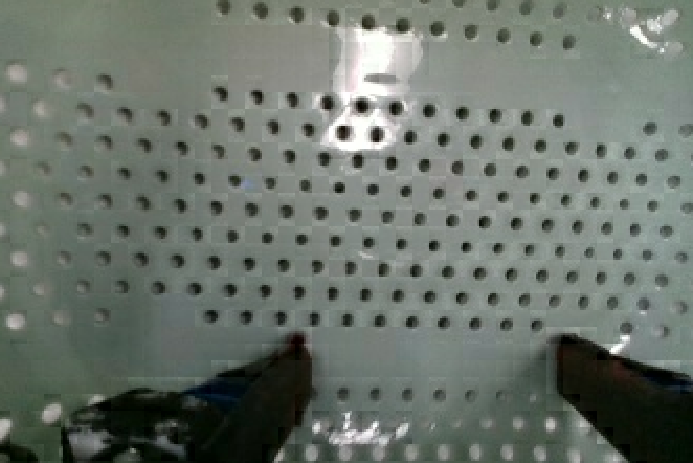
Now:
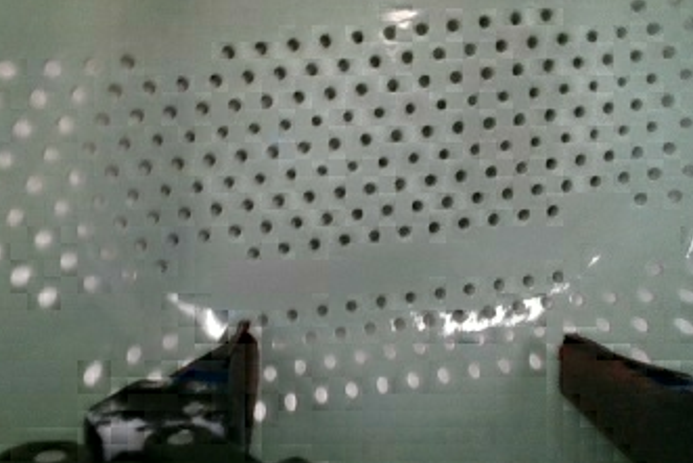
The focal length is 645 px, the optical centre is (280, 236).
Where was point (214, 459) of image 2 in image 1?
on the gripper
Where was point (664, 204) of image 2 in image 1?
out of view
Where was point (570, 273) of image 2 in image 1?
out of view
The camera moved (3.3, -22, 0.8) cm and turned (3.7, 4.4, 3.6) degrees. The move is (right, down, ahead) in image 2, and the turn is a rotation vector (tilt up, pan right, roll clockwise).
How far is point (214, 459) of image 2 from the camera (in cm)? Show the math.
In image 1: it moves with the camera, so can't triangulate
Estimated depth ≈ 9.7 cm
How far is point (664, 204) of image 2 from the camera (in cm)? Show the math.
In image 1: out of view, so can't triangulate
Estimated depth ≈ 16.9 cm
